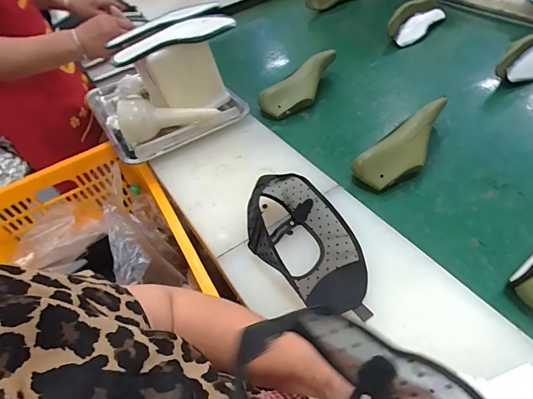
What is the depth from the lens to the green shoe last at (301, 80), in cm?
86.2
